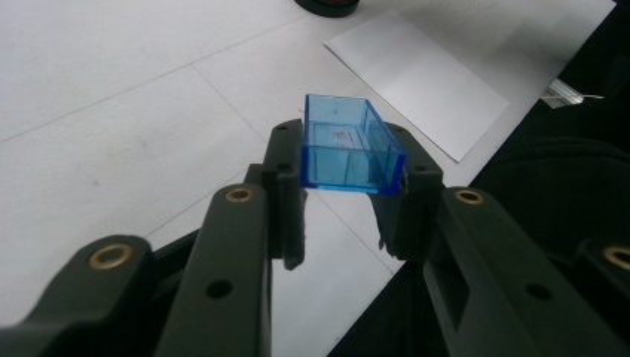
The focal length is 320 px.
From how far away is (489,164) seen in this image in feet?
0.856

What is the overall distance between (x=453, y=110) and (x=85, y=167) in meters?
0.270

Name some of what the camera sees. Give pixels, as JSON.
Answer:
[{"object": "clear blue cap", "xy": [349, 146]}]

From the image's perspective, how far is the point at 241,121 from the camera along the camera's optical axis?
0.717 feet

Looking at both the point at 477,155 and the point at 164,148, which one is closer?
the point at 164,148

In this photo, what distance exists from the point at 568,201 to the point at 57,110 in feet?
1.127

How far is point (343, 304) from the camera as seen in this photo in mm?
177

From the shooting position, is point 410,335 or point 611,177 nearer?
point 410,335

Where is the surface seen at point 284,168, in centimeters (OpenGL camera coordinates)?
(-0.8, 0.3, -8.8)

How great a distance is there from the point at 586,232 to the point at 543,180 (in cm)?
4.8

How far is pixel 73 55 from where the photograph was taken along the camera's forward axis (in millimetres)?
212

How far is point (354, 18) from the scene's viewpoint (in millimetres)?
303

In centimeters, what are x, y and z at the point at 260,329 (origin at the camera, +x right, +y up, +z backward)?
(-0.8, -2.3, -4.8)

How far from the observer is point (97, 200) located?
172 millimetres

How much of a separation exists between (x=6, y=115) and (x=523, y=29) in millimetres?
475

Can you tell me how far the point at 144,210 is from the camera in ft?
0.576

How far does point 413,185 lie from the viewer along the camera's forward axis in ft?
0.285
